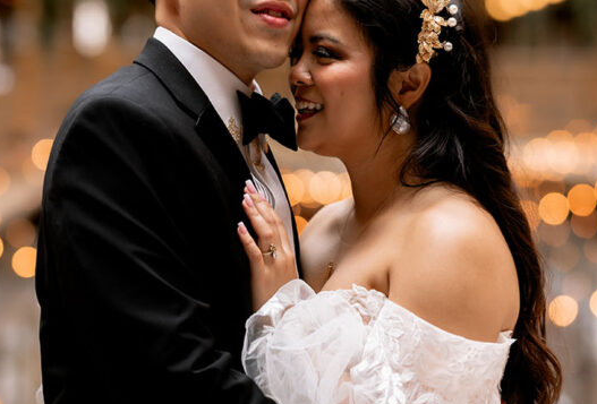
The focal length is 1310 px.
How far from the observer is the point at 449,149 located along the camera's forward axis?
9.83 feet

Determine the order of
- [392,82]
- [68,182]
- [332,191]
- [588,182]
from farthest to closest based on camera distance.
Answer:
[588,182], [332,191], [392,82], [68,182]

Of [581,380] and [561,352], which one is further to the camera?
[581,380]

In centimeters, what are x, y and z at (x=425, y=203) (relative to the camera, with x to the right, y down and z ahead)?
(28, 0, 290)

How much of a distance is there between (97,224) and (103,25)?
21719 millimetres

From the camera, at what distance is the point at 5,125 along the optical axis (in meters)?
15.3

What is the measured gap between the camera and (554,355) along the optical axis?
10.7 ft

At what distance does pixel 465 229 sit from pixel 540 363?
595 mm

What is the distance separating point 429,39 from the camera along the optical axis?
2.95 m

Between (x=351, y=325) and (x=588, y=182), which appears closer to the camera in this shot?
(x=351, y=325)

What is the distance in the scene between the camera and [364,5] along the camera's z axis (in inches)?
114

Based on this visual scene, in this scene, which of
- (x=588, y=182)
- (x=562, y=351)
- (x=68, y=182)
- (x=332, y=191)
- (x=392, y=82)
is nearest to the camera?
(x=68, y=182)

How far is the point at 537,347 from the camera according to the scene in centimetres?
321

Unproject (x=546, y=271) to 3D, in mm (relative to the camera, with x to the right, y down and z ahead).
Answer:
(617, 171, 3309)

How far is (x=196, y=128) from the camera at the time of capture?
8.72ft

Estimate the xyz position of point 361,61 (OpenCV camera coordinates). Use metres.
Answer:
(0.14, -0.31, 2.91)

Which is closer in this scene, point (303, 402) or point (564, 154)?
point (303, 402)

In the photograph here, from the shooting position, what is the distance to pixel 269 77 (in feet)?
55.9

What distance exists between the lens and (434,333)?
8.80 feet

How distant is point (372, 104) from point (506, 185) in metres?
0.37

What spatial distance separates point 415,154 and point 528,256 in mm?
356

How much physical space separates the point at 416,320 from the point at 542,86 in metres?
23.3

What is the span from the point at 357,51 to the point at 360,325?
621mm
